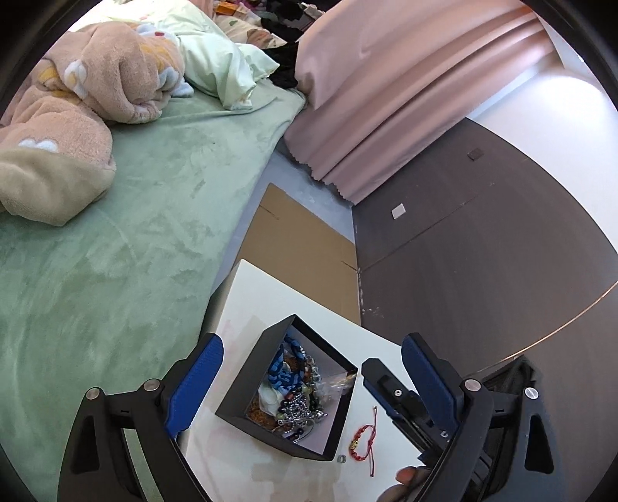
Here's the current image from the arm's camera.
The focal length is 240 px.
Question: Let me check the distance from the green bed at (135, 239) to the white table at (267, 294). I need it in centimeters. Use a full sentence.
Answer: The actual distance between the green bed at (135, 239) and the white table at (267, 294) is close to 17.2cm.

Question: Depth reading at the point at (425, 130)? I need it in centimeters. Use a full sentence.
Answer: From where the picture was taken, the point at (425, 130) is about 119.4cm away.

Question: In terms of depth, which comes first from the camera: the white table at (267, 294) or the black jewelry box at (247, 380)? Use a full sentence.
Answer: Depth-wise, of the white table at (267, 294) and the black jewelry box at (247, 380), the nearer is the black jewelry box.

